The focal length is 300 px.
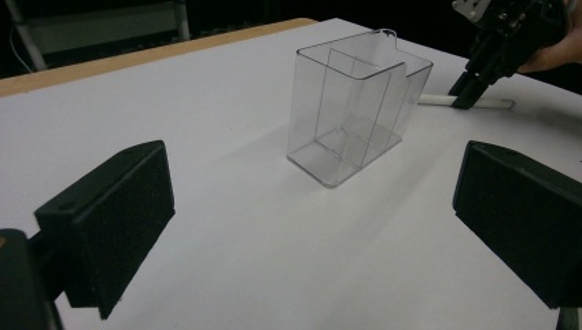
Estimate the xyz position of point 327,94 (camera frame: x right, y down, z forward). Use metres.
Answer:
(0.028, -0.051, 0.218)

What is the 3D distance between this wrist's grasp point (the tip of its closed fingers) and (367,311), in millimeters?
110

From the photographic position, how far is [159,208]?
0.088 m

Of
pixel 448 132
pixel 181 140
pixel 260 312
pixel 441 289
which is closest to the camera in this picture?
pixel 260 312

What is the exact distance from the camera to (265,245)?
20.9 cm

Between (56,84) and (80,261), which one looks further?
(56,84)

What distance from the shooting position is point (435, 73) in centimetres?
48.4

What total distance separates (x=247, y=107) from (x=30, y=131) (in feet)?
0.707

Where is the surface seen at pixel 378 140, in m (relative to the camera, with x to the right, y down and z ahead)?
(0.082, -0.022, 0.274)

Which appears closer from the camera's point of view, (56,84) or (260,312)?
(260,312)

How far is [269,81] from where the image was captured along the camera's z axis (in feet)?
1.356

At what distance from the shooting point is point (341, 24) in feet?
2.214

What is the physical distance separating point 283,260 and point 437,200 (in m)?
0.149

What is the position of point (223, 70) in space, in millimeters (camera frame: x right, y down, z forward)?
(-96, -135, 429)

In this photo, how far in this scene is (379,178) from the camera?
275mm

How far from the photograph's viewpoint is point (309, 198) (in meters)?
0.248

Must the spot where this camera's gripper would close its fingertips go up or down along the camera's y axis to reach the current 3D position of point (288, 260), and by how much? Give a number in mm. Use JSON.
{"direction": "down", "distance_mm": 58}

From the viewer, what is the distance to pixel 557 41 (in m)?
0.336

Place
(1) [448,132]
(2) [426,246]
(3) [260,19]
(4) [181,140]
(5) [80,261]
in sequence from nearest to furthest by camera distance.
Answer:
(5) [80,261] → (2) [426,246] → (4) [181,140] → (1) [448,132] → (3) [260,19]

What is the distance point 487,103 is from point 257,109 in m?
0.312

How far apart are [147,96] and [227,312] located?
0.920ft

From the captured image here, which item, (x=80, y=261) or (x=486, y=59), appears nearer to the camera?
(x=80, y=261)

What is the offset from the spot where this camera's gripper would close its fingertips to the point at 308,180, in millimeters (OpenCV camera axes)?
(6, 8, 153)

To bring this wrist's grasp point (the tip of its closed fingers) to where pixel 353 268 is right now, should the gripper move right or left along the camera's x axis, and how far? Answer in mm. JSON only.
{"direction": "right", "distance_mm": 32}

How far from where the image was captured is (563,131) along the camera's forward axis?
37.0 centimetres

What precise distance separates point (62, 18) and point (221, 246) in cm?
183.0

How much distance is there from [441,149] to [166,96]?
321mm
